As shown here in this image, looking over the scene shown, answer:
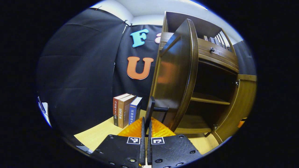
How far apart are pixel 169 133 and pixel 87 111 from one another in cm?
84.7

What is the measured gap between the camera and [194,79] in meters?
0.099

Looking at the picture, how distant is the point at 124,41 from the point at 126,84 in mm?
606

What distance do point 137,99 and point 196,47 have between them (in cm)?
43.5

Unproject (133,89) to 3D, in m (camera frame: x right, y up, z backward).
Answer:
(-0.175, -0.058, -0.824)

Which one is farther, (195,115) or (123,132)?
(195,115)

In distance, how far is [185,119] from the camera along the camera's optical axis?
518mm

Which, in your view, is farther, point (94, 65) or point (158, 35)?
point (158, 35)

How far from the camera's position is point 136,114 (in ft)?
1.349

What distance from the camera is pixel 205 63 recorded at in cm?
27.8

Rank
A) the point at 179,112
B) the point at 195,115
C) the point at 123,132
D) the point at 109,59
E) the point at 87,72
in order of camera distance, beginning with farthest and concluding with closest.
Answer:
1. the point at 109,59
2. the point at 195,115
3. the point at 87,72
4. the point at 179,112
5. the point at 123,132

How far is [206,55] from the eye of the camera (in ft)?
0.823

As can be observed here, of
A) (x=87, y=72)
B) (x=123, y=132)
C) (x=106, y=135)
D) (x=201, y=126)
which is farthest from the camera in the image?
(x=87, y=72)

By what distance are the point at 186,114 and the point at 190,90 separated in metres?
0.666

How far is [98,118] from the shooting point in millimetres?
657

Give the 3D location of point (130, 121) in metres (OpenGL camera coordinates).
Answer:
(-0.109, -0.254, -0.396)

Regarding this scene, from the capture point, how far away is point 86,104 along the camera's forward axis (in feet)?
1.753

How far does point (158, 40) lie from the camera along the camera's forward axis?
2.373 ft

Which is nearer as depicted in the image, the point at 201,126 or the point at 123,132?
the point at 123,132

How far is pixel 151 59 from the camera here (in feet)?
2.442

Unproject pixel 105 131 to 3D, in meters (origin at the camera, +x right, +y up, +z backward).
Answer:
(-0.281, -0.343, -0.333)

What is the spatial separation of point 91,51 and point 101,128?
0.731 meters

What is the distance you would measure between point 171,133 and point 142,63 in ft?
2.551
